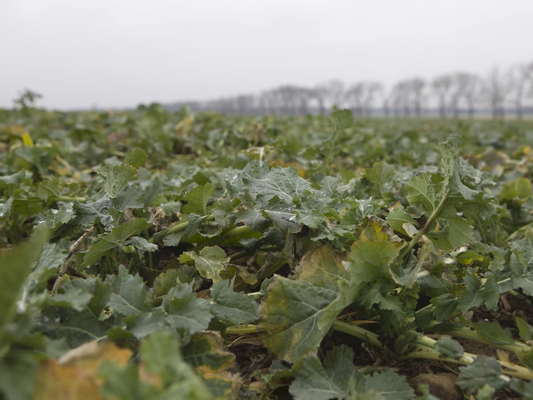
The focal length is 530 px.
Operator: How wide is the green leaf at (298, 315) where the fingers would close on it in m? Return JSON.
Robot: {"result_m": 0.096}
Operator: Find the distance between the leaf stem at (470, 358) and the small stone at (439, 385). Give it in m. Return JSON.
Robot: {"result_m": 0.047}
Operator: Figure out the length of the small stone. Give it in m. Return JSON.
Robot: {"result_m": 0.049}
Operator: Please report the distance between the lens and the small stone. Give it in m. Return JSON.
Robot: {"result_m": 0.481}
